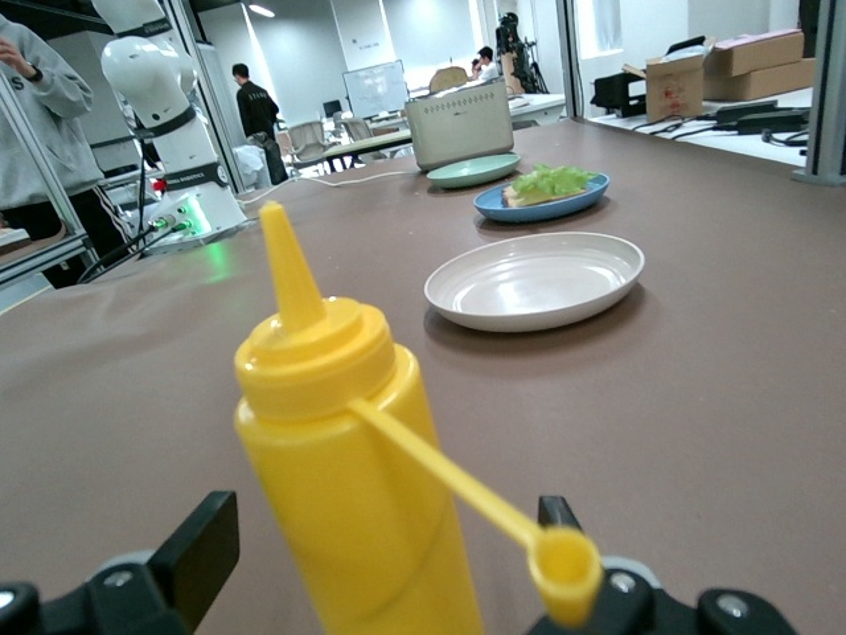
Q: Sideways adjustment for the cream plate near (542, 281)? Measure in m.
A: About 0.126 m right, I think.
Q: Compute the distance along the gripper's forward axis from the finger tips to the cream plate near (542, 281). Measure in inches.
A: Still 13.2 in.
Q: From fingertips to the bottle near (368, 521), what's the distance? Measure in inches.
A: It measures 1.9 in.
